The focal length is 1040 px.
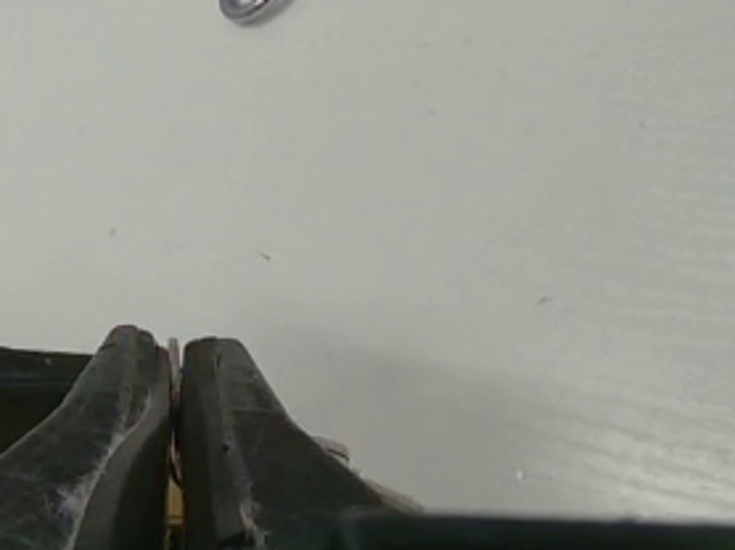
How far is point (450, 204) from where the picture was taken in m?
0.318

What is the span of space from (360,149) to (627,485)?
0.471ft

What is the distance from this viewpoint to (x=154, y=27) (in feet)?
1.492

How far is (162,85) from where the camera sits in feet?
1.425

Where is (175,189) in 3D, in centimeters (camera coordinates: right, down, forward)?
(-7.5, -3.4, 40.2)

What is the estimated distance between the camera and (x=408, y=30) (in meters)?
0.357

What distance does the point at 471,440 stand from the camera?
284 mm

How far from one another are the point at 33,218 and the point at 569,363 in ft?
0.903

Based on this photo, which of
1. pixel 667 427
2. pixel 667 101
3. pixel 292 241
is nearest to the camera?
pixel 667 427

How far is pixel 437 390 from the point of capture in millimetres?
295

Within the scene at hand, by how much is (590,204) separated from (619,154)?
0.016m

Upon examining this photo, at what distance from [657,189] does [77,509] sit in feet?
0.738

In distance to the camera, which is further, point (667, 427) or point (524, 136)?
point (524, 136)

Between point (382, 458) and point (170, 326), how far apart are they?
11.0cm

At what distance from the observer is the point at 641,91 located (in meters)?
0.295

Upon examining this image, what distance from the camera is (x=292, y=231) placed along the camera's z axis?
13.94 inches

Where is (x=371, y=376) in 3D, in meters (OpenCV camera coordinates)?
(0.000, 0.030, 0.311)

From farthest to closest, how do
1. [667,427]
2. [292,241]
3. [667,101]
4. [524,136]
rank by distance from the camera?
[292,241] → [524,136] → [667,101] → [667,427]

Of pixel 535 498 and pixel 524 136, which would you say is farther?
pixel 524 136

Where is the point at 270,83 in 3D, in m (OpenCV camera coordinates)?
(-0.037, -0.073, 0.391)

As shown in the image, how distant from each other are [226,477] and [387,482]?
20.7 centimetres

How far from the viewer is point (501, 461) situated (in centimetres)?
27.7
